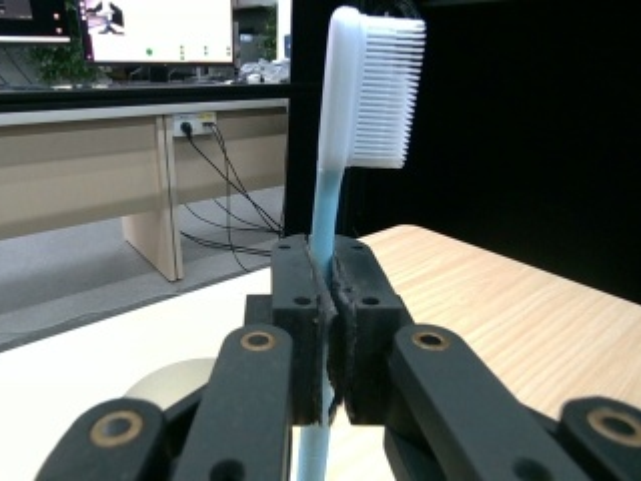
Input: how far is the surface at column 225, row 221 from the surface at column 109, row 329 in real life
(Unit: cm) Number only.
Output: 169.2
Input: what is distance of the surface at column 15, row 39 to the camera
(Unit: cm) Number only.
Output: 133.7
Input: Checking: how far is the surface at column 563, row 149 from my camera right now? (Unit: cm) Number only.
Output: 101.3
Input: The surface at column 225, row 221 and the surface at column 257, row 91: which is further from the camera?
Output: surface at column 225, row 221
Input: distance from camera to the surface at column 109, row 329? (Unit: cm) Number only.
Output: 37.6
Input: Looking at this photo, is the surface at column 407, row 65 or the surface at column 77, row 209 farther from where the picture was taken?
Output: surface at column 77, row 209
